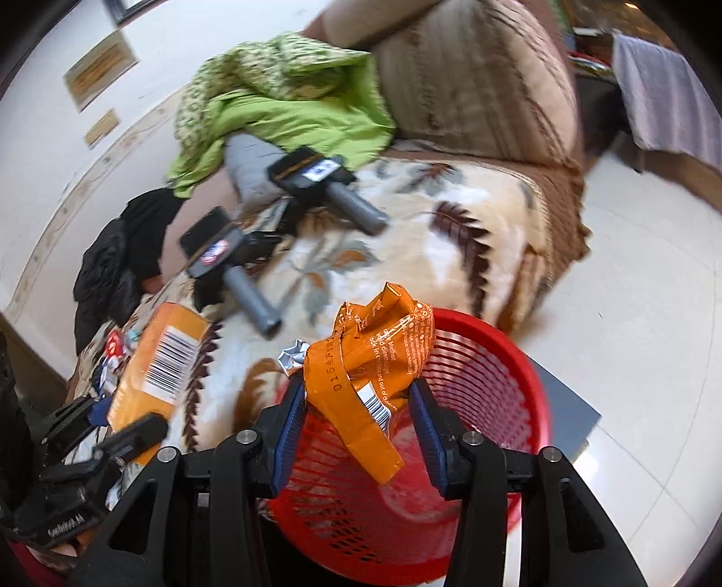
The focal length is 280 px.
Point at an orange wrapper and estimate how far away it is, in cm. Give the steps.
Position in the image: (359, 374)
Edges: (304, 363), (407, 388)
Size in pixels = sqrt((407 - 304)**2 + (388 - 363)**2) = 106 px
Physical size ~ 4.2 cm
Depth = focal length * physical size / size in pixels = 280 * 4.2 / 106 = 11.1 cm
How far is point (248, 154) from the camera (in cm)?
64.5
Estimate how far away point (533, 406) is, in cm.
14.2
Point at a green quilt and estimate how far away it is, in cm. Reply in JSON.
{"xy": [294, 90], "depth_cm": 59.4}
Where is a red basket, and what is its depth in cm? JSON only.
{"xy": [337, 537], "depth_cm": 15.0}
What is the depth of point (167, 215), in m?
0.72
